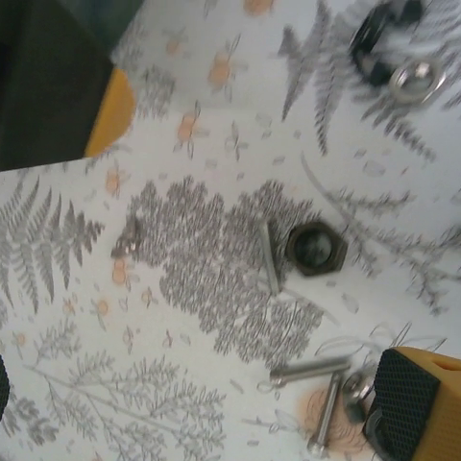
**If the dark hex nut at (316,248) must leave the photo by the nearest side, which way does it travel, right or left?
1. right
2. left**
1.

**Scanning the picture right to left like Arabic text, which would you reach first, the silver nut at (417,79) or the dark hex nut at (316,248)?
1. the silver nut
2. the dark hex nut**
1.

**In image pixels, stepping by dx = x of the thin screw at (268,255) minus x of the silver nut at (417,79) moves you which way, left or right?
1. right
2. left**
2.

